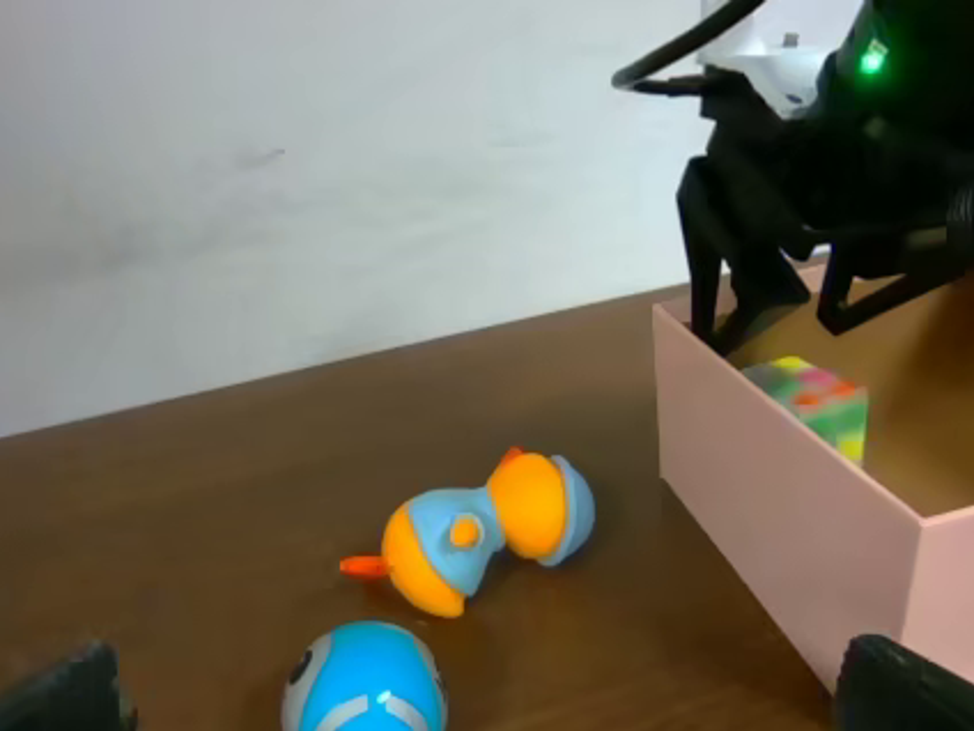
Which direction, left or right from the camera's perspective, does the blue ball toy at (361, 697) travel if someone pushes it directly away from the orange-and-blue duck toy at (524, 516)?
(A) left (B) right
(A)
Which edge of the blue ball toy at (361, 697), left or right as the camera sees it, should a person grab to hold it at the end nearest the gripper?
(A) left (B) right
(B)
